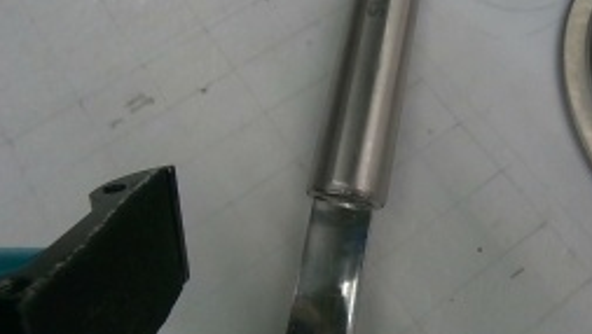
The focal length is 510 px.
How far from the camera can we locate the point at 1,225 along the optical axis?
0.16 meters

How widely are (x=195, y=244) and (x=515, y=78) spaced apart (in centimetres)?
11.1

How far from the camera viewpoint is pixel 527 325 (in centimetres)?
12.8

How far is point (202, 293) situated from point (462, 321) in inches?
2.80

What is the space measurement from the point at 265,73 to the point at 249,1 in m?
0.03

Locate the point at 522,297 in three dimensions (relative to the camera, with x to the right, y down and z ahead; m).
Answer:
(0.061, 0.036, 0.131)

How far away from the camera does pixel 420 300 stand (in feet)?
0.44

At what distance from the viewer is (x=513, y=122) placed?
0.490ft

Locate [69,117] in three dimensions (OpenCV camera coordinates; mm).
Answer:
(-71, -16, 172)

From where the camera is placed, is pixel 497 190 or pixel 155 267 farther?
pixel 497 190

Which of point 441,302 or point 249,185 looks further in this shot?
point 249,185

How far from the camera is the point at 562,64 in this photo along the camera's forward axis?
0.504 ft

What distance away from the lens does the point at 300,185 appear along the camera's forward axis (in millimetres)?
152

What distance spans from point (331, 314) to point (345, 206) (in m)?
0.03

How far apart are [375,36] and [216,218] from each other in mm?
72

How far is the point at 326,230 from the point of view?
0.14 metres

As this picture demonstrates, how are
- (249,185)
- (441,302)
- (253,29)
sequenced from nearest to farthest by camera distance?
(441,302)
(249,185)
(253,29)

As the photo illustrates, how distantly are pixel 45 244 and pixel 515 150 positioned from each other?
5.53 inches

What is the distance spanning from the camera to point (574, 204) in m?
0.14

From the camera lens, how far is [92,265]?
0.07 metres

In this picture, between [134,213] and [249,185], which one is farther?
[249,185]

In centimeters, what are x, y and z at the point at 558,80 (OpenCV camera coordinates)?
(8.4, -2.8, 15.2)

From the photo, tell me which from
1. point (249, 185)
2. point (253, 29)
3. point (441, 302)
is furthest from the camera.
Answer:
point (253, 29)
